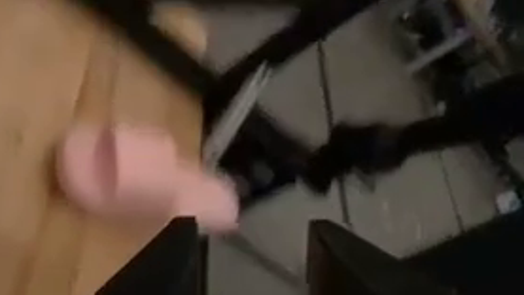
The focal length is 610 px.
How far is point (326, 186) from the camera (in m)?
1.02
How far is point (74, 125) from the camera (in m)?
0.67
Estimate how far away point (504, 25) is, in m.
5.45
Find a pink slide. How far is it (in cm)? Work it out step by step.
Position in the image: (125, 176)
Opposite edges: (143, 218), (156, 130)
Size in pixels = sqrt((156 - 143)**2 + (218 - 130)**2) = 89 px
Physical size ~ 9.7 cm
Depth = focal length * physical size / size in pixels = 610 * 9.7 / 89 = 66.5 cm
